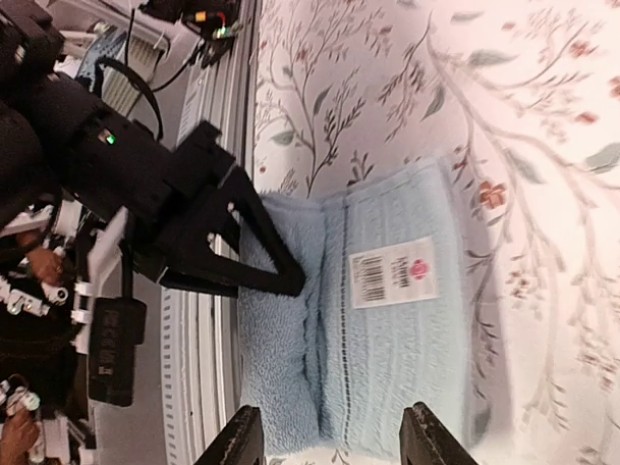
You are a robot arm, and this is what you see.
Considering only straight-line distance, is the small white label more than 0.07 meters from the gripper's fingertips?
=> Yes
The direction from the small white label to the light blue towel at (333,371) in the image: down or up?
=> Down
Does 0.062 meters of forward motion undershoot the light blue towel at (333,371), in terms of where the gripper's fingertips end up?
=> Yes
